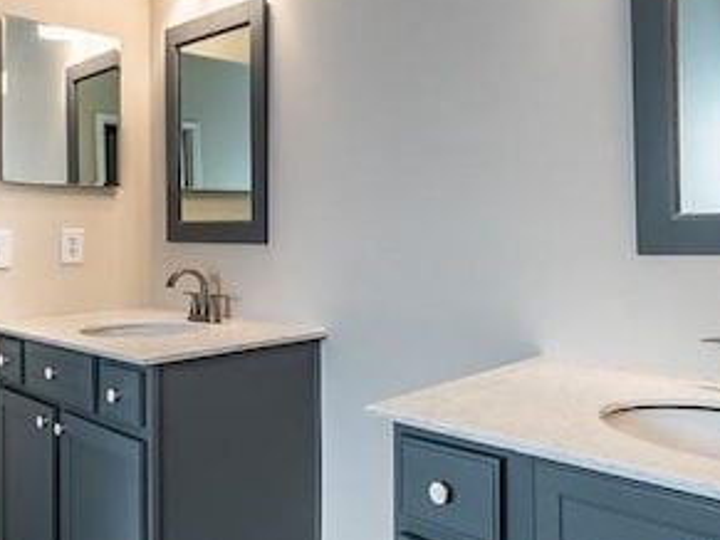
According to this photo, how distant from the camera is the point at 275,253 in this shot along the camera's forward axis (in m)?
2.21

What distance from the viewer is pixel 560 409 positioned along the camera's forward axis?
3.75 feet

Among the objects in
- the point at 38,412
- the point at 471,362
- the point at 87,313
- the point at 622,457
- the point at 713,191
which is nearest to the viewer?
the point at 622,457

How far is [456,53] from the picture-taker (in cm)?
169

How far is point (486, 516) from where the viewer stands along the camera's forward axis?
3.51 ft

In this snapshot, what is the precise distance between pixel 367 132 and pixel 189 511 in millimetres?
1070

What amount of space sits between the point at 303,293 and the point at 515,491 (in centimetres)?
120

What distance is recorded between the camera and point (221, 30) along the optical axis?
233cm

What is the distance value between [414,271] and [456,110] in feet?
1.40

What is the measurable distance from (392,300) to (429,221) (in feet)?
0.81

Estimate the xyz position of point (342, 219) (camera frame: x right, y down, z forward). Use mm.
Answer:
(-44, -149, 2001)

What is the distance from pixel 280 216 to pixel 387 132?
19.4 inches

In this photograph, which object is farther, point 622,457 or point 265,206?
point 265,206

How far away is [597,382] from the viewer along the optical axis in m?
1.33

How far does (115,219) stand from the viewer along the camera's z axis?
106 inches

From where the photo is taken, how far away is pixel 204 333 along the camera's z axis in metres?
2.06

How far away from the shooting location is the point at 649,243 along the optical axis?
136 centimetres

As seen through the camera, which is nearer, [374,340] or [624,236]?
[624,236]

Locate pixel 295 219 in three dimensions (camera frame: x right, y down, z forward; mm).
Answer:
(-189, -158, 2139)

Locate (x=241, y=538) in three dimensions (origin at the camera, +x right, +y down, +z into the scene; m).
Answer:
(-0.30, 0.70, 1.90)

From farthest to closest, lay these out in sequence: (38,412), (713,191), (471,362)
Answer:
(38,412)
(471,362)
(713,191)

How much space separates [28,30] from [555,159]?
187 cm

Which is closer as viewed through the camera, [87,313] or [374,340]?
[374,340]
